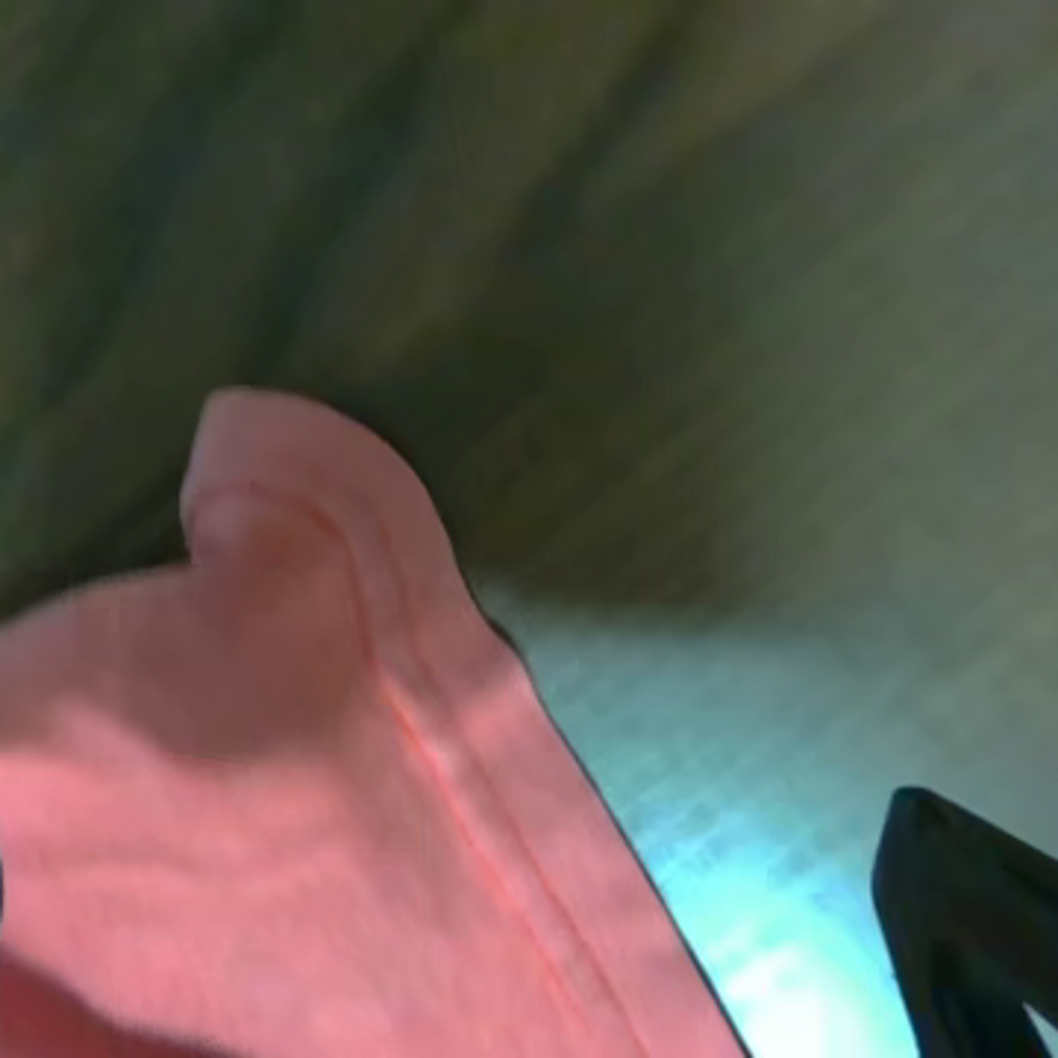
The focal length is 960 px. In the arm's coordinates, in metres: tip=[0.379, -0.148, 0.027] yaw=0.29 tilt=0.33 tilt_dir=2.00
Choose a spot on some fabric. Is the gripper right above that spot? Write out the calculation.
Fabric: pixel (324, 877)
Spot straight below the gripper: (442, 752)
Offset right in the image ≈ -0.017 m
Offset up in the image ≈ -0.019 m
Image right, in the arm's axes = (cos(yaw), sin(yaw)) = (cos(0.29), sin(0.29)) = (0.958, 0.286)
Image up, in the arm's axes = (-sin(yaw), cos(yaw)) = (-0.286, 0.958)
Move = offset right * image right + offset up * image up = -0.017 * (0.958, 0.286) + (-0.019) * (-0.286, 0.958) = (-0.011, -0.023) m
Target = tip + move = (0.379, -0.148) + (-0.011, -0.023) = (0.368, -0.171) m
Distance to move = sqrt((-0.011)^2 + (-0.023)^2) = 0.025 m
Lined up (within 0.02 m)? 0.025 >= 0.02, so no
